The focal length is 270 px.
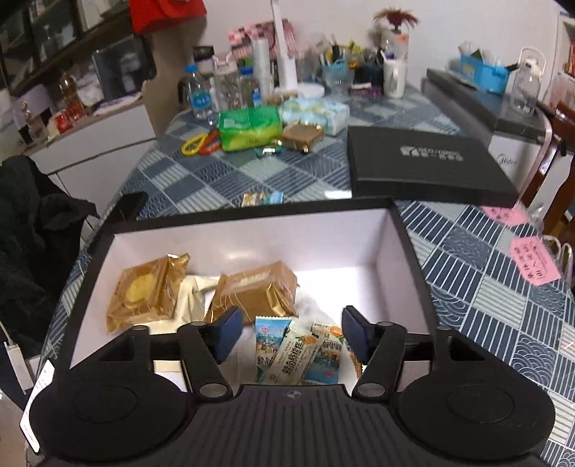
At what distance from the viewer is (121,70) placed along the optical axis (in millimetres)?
681

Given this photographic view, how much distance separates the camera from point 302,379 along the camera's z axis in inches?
7.44

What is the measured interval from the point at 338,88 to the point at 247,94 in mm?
323

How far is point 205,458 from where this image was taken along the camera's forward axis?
3.4 centimetres

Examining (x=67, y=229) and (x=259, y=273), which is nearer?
(x=259, y=273)

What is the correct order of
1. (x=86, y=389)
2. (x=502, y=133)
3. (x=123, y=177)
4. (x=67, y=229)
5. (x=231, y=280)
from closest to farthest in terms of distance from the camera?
(x=86, y=389)
(x=231, y=280)
(x=67, y=229)
(x=502, y=133)
(x=123, y=177)

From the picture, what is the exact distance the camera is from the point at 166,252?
28.5cm

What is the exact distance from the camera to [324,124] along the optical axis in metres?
0.552

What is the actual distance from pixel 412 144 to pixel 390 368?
504 mm

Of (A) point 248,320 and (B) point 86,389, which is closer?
(B) point 86,389

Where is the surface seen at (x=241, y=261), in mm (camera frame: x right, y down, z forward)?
(-60, 16, 306)

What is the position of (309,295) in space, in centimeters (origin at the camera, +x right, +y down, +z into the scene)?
(1.8, 5.6, 30.5)

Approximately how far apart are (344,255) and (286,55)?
0.756 m

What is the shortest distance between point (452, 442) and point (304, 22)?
3.994 feet

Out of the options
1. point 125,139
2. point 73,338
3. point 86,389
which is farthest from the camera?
point 125,139

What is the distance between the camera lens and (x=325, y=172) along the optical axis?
0.480m

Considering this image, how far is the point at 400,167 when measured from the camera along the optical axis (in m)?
0.413

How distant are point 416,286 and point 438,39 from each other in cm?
122.0

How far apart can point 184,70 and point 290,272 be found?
109.0cm

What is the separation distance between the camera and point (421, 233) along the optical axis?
0.368m

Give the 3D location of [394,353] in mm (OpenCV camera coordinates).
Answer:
(31, 32, 73)

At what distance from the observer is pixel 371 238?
0.292 m
